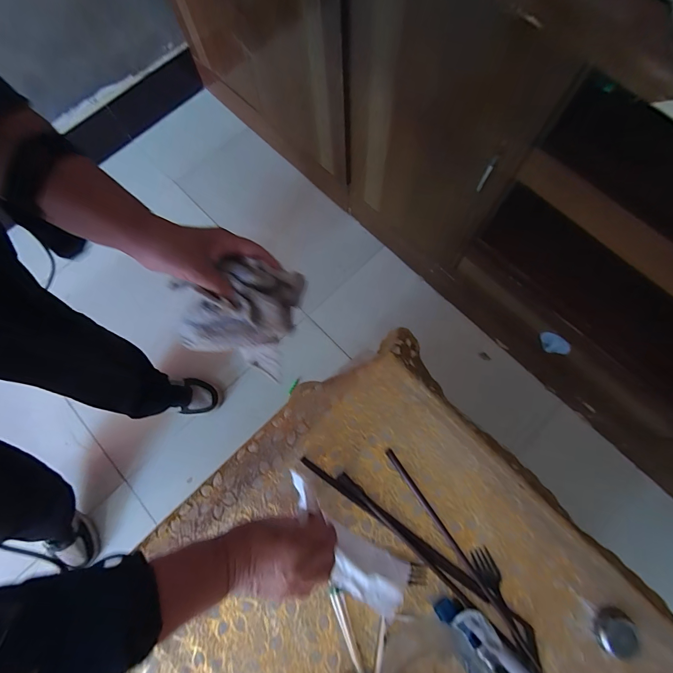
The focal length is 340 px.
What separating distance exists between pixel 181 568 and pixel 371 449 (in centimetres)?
22.0

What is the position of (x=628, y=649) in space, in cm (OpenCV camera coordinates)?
(28.7, 30.8, 33.8)

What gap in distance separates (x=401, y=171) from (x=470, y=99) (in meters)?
0.24

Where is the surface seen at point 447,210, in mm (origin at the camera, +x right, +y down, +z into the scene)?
(233, -265, 722)

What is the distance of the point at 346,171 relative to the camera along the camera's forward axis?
84.4 cm

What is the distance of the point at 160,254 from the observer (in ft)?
1.02

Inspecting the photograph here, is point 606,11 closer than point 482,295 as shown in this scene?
Yes

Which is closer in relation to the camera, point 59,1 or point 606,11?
point 606,11

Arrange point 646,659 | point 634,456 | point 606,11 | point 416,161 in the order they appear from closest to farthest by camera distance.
point 606,11 → point 646,659 → point 416,161 → point 634,456

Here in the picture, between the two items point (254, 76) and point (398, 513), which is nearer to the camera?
point (398, 513)

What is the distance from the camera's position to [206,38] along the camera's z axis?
831 millimetres

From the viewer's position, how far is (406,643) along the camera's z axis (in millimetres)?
352

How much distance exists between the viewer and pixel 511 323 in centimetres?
77.4

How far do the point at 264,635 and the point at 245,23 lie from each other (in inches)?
40.20

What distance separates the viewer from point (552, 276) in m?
0.62

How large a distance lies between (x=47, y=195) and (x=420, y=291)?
0.81 m

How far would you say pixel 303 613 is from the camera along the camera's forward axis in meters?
0.37

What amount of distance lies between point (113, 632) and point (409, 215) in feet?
2.67

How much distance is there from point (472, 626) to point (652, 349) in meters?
0.53

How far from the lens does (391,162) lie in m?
0.72

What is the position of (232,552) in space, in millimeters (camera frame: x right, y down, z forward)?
(-90, 187, 297)

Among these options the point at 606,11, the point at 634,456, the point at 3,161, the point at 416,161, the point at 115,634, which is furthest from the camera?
the point at 634,456

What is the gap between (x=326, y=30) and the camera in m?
0.58
